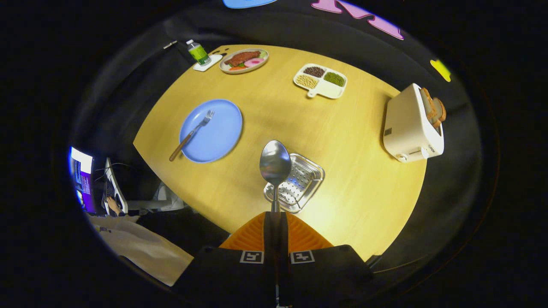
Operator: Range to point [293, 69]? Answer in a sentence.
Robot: It's 16.1 inches away.
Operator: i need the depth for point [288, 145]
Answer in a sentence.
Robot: Point [288, 145] sits about 13.3 inches away.
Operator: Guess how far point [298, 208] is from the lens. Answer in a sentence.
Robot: Its depth is about 11.8 inches.
